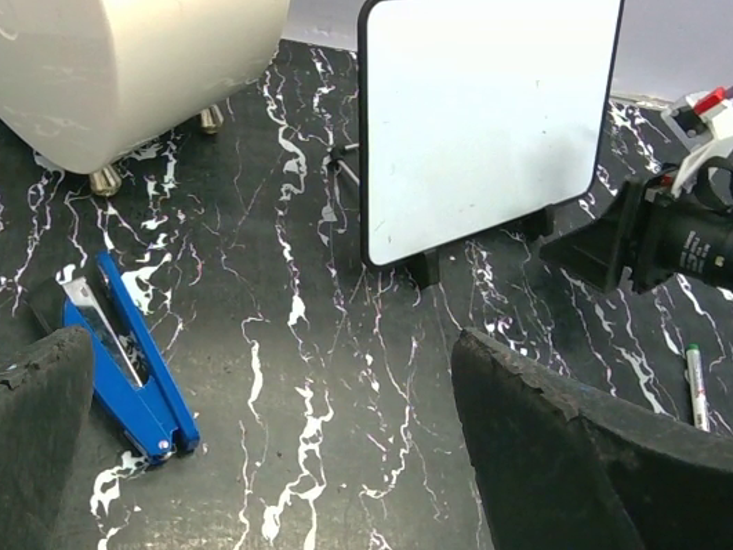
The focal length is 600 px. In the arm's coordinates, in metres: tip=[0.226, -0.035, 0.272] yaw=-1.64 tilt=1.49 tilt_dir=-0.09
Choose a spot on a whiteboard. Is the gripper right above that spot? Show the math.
Whiteboard: pixel (487, 55)
Going straight down, the gripper lands at: (162, 540)
Offset right in the image ≈ 0.199 m
Offset up in the image ≈ 0.334 m
Image right, in the arm's axes = (cos(yaw), sin(yaw)) = (cos(-1.64), sin(-1.64)) = (-0.069, -0.998)
Image up, in the arm's axes = (-sin(yaw), cos(yaw)) = (0.998, -0.069)
Move = offset right * image right + offset up * image up = 0.199 * (-0.069, -0.998) + 0.334 * (0.998, -0.069) = (0.320, -0.222) m
Target = tip + move = (0.226, -0.035) + (0.320, -0.222) = (0.546, -0.257) m
Distance to move = sqrt(0.320^2 + (-0.222)^2) = 0.389 m
Lined up (within 0.02 m)? 0.389 >= 0.02, so no
